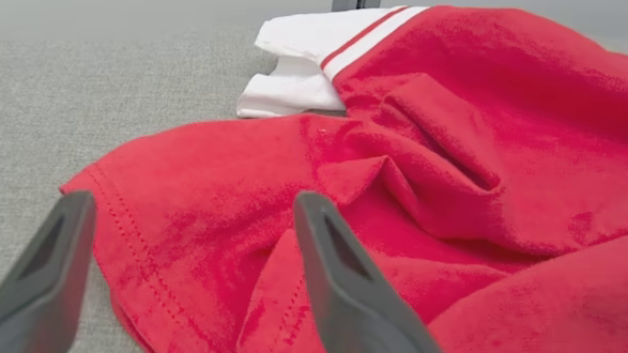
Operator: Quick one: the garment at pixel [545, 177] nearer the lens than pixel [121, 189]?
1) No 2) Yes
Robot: 1
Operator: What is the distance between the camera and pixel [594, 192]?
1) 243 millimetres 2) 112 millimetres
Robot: 1
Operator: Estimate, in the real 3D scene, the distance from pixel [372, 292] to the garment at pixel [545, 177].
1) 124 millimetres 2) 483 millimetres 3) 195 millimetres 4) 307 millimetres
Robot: 3
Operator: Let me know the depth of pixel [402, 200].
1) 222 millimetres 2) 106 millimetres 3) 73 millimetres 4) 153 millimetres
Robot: 1
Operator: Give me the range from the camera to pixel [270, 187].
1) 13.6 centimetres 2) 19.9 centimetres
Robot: 2
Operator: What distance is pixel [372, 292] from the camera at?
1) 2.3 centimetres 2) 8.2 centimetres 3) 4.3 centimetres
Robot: 2
